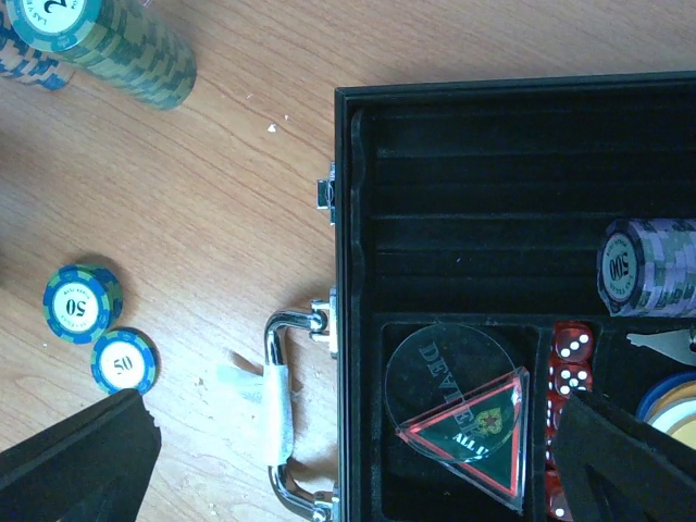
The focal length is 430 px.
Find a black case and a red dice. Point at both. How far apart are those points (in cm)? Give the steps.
Black case: at (482, 190), depth ≈ 19.6 cm
Red dice: at (573, 339), depth ≈ 18.2 cm
Offset in the image plane ≈ 7.5 cm
Depth offset = 19.6 - 18.2 = 1.4 cm
Total distance = √(offset in the image plane² + depth offset²) = √(7.5² + 1.4²) = 7.6 cm
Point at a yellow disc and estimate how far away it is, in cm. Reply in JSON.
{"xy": [670, 396], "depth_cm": 18.1}
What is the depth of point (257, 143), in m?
0.218
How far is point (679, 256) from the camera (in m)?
0.154
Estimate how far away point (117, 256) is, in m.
0.233
